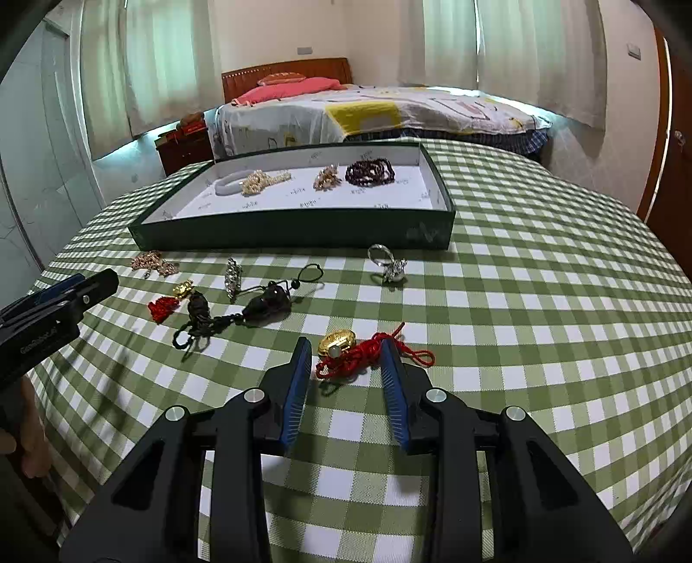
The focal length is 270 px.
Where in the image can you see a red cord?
(368, 351)

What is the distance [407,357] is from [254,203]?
0.246m

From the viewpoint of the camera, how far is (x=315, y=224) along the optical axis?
199 mm

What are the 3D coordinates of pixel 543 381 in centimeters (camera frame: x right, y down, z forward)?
(11.0, 5.7, 11.1)

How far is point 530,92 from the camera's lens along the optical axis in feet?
3.196

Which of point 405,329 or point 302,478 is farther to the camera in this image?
point 405,329

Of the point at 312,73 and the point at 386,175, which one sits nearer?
the point at 386,175

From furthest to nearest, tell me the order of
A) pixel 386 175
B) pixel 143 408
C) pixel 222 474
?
1. pixel 386 175
2. pixel 143 408
3. pixel 222 474

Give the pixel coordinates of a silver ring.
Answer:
[389,269]

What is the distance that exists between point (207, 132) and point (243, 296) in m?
2.256

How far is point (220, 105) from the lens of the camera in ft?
6.004

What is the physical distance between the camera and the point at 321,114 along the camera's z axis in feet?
1.836

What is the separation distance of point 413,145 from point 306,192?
0.165 m

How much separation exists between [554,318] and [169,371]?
0.254 m

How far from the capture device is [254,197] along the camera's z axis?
0.998 feet

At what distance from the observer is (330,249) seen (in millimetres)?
212

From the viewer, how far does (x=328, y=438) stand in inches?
4.18

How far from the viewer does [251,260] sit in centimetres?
21.0

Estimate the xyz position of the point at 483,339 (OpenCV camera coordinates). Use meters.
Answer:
(0.080, 0.035, 0.138)
